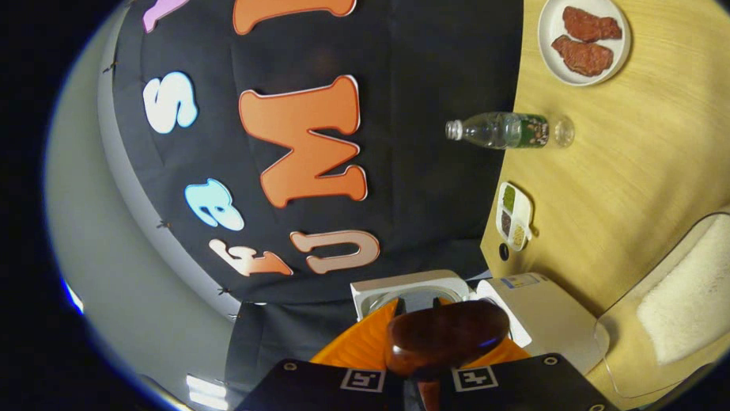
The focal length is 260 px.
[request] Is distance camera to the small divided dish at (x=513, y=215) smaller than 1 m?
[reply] yes
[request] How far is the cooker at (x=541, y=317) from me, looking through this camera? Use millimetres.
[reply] 281 mm
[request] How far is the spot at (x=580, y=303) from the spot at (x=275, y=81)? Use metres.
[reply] 0.840 m
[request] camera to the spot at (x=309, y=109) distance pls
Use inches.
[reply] 21.7 in
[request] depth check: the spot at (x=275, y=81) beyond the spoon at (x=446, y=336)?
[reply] yes
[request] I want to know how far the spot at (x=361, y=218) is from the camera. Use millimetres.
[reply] 800 mm
